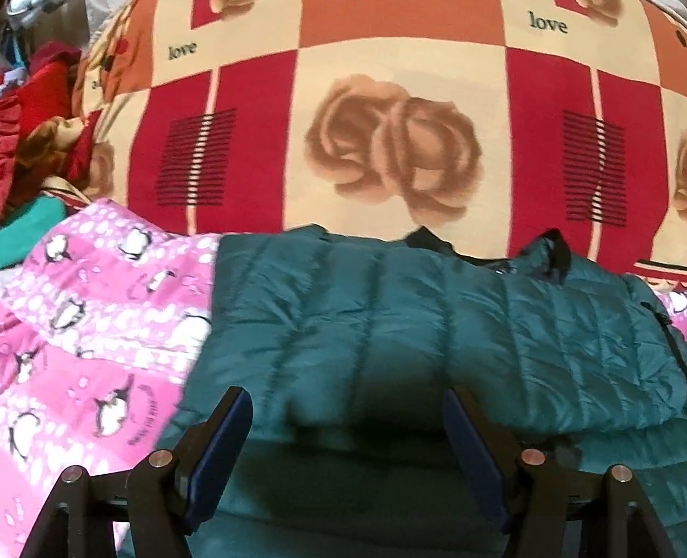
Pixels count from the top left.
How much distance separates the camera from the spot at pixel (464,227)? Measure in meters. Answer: Depth: 0.34 m.
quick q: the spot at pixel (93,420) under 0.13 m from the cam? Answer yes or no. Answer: No.
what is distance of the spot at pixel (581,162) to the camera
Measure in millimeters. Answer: Roughly 300 mm from the viewpoint.
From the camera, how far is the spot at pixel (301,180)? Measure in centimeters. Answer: Around 37 cm.
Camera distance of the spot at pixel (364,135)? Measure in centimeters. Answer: Looks like 34 cm.
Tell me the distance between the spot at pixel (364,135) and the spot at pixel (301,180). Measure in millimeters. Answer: Looks like 86 mm.
